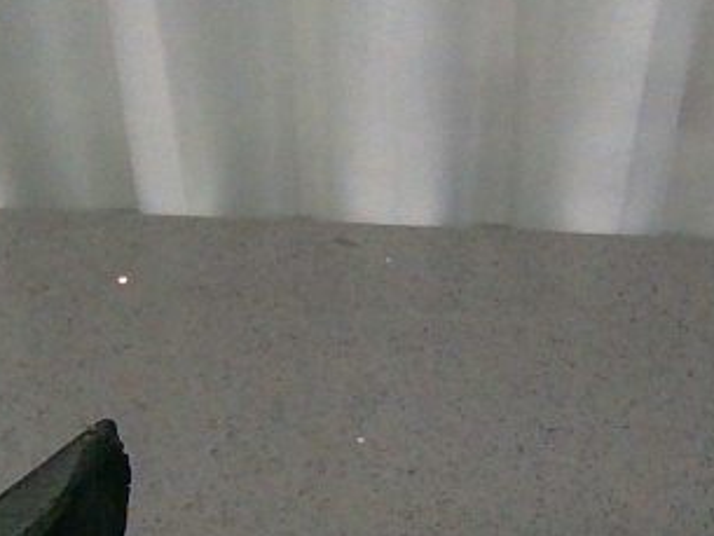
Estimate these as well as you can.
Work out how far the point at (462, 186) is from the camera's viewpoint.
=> 25.0 inches.
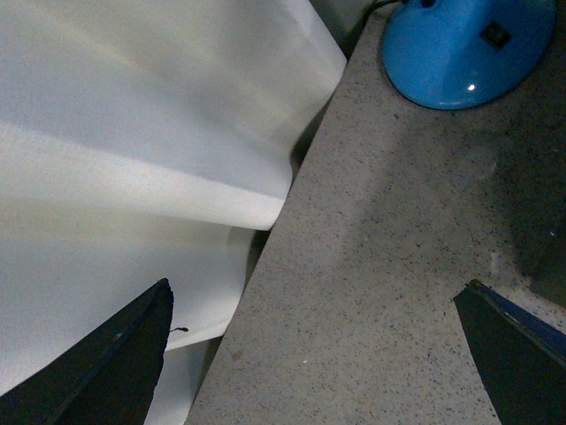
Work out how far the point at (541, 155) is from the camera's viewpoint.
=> 11.1 inches.
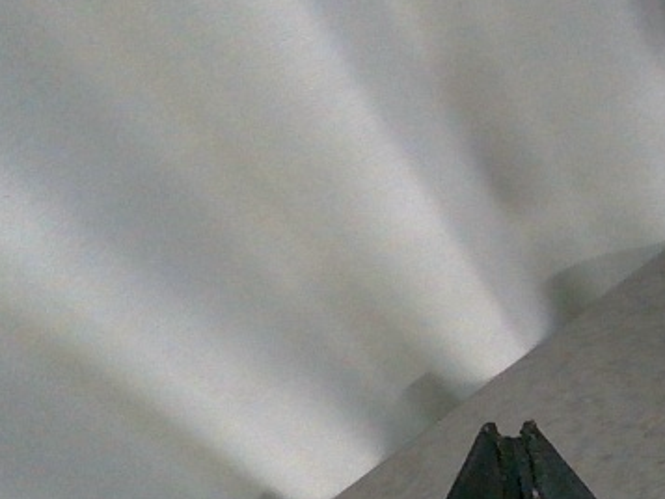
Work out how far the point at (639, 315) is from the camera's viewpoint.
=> 18.4 inches.
